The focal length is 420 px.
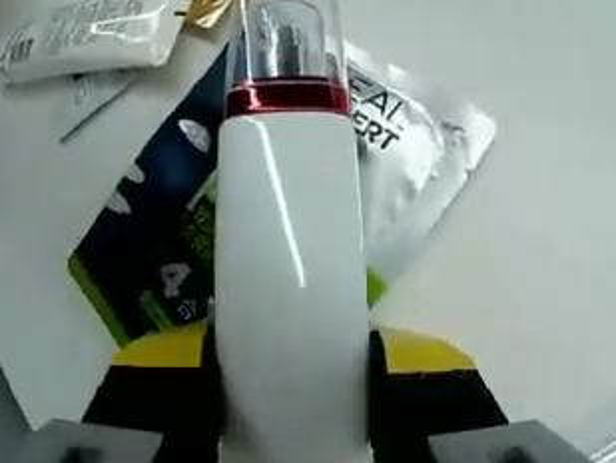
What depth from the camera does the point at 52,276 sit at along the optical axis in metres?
0.193

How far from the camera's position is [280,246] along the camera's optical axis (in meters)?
0.099

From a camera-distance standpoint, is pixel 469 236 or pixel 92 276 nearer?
pixel 469 236

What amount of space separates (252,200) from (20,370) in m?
0.198

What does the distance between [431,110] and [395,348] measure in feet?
0.274

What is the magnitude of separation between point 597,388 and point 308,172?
0.373ft

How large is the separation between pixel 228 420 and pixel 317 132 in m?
0.075

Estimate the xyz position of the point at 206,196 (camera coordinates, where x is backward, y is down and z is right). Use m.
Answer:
(-0.159, -0.013, -0.039)

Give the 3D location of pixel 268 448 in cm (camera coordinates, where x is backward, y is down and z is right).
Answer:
(-9.1, 5.2, -0.9)

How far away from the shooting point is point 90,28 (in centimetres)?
18.5

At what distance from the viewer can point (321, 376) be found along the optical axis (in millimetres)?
94

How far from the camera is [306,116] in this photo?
106 mm

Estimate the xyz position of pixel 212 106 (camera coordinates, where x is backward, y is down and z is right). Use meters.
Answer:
(-0.167, -0.051, -0.040)

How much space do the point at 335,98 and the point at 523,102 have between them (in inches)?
2.74

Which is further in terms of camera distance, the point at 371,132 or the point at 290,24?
the point at 371,132

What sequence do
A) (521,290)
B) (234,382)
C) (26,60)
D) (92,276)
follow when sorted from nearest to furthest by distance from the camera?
(234,382)
(521,290)
(92,276)
(26,60)

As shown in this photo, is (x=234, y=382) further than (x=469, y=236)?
No

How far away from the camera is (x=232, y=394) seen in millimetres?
94

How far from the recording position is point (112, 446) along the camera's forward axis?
62 millimetres

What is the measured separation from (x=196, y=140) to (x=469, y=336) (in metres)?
0.127

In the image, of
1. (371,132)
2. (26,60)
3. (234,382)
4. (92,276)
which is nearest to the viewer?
(234,382)

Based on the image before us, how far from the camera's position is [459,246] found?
0.129 m

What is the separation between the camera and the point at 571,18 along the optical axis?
0.403 ft
